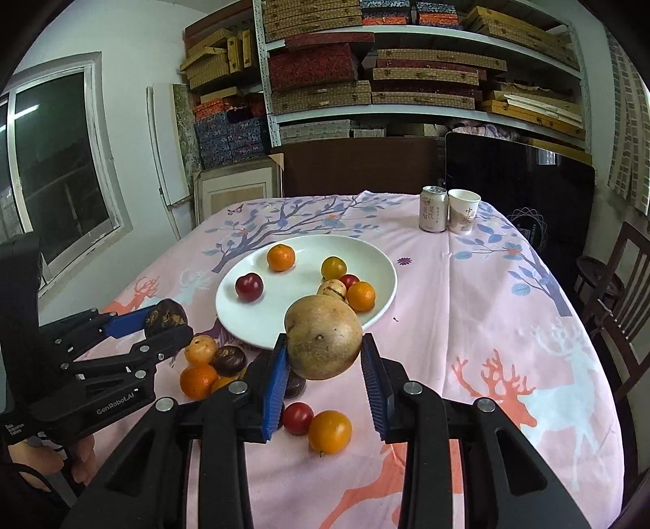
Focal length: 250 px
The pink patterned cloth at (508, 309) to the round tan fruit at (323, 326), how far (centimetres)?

30.5 centimetres.

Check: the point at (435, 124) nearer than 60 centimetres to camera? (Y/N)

N.

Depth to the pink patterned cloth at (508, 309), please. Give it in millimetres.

278 millimetres.

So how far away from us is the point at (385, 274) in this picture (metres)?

0.347 metres.

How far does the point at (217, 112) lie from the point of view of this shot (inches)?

49.9 inches.

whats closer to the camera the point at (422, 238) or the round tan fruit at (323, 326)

The round tan fruit at (323, 326).

